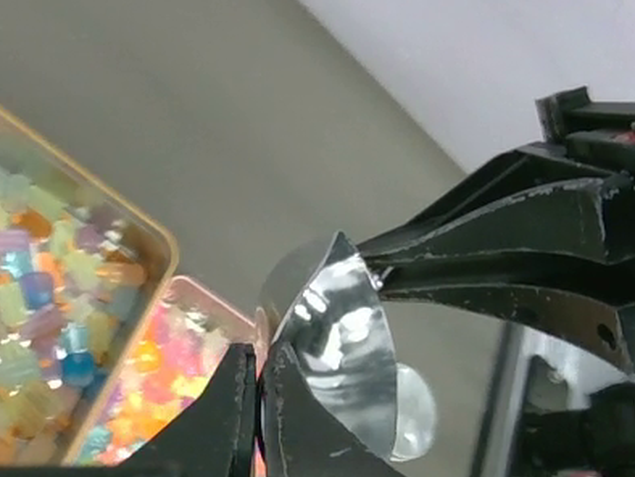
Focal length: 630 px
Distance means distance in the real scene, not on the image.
(1) how far apart the point at (408, 348) and the point at (534, 389)
Solution: around 182 millimeters
(2) how far apart the point at (105, 290) and the point at (373, 170)
Solution: around 334 millimeters
(3) how far apart the point at (395, 41) and the point at (161, 144)
Solution: around 347 millimeters
(4) Find the depth of the point at (534, 389).
Solution: around 694 millimeters
(5) Depth check: is the point at (432, 107) in front of the point at (105, 290) from the camera's point of view? Return a boolean.
Solution: false
(6) If you measured from the camera, would the point at (408, 348) or the point at (161, 144) be closer?
Solution: the point at (161, 144)
(7) Say the depth of the point at (373, 170).
Solution: around 662 millimeters
(8) Guess how far the point at (395, 41) is from the lens.
Solution: around 736 millimeters
